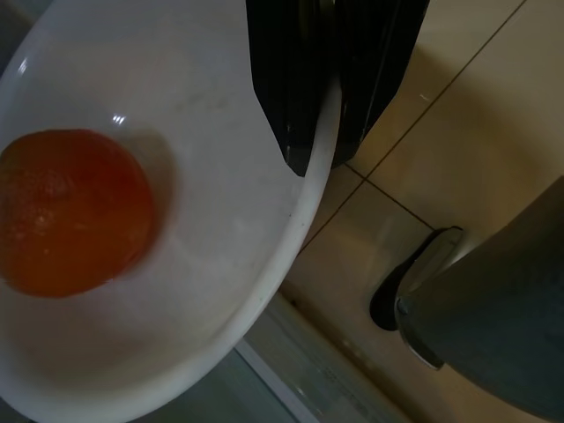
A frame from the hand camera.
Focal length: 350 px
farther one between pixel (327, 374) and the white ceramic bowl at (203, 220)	pixel (327, 374)
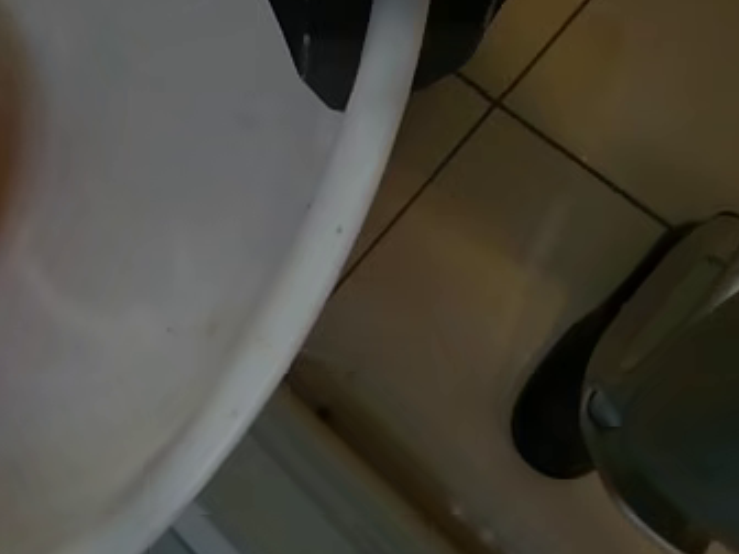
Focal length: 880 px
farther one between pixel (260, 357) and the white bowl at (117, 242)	the white bowl at (117, 242)
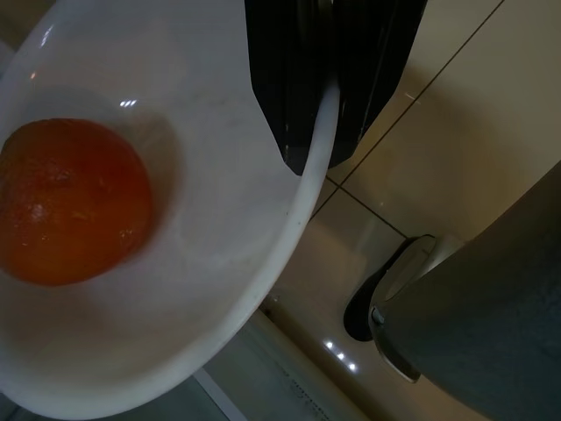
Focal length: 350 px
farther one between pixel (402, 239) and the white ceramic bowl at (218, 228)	pixel (402, 239)
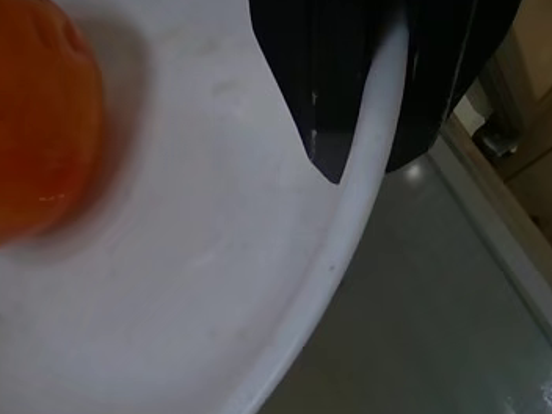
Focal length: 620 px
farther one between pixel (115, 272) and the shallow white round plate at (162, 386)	pixel (115, 272)
